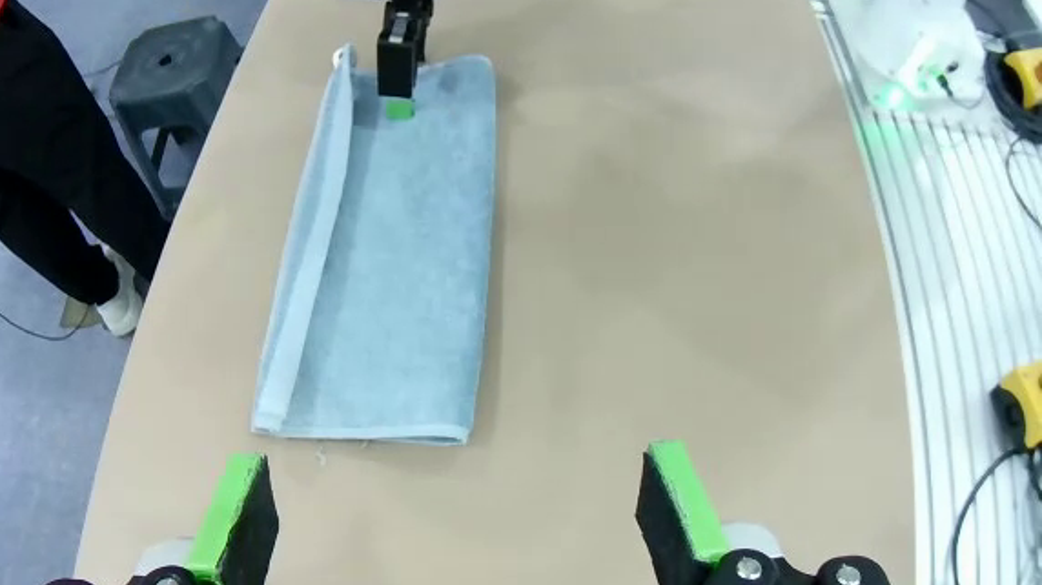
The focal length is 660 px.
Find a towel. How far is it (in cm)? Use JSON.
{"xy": [372, 354], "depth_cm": 46.4}
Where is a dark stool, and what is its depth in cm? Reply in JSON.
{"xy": [173, 75], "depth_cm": 132.2}
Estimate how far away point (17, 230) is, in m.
1.072
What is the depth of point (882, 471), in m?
0.386
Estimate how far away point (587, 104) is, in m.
0.556
